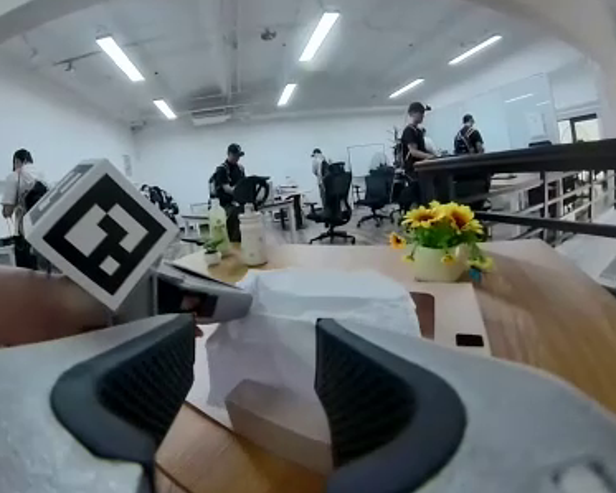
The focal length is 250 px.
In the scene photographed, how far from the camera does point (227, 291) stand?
0.200 m

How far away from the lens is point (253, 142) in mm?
5317

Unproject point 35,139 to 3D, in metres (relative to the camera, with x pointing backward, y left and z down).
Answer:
(-1.994, 3.746, -1.346)

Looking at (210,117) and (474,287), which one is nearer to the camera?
(474,287)

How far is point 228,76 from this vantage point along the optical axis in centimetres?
424.6

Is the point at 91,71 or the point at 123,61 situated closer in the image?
the point at 123,61

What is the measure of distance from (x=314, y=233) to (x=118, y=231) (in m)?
4.162

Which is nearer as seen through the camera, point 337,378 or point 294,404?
point 337,378

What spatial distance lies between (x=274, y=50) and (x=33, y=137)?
171.29 inches

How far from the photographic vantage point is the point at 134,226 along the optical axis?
0.121 metres

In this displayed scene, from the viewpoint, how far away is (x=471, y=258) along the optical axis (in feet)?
1.588

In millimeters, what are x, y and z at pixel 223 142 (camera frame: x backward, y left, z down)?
(-5164, 1898, -2375)

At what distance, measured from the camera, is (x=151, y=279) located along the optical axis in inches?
5.38

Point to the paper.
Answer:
(304, 317)

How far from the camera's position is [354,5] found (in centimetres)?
279.9

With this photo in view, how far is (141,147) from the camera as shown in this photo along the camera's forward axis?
15.210 feet

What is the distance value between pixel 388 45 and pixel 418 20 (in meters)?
0.897

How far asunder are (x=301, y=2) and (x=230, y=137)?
331.6 centimetres
